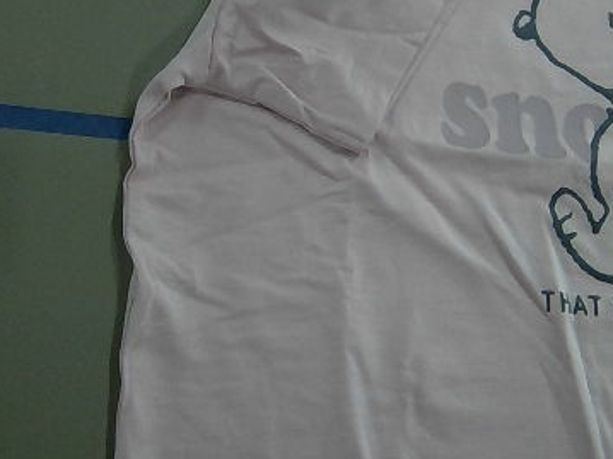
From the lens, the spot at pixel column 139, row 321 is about 0.33 m away.
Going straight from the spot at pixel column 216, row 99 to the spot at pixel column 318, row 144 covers 0.05 m.
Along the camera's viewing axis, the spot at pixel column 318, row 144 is 0.36 m out.
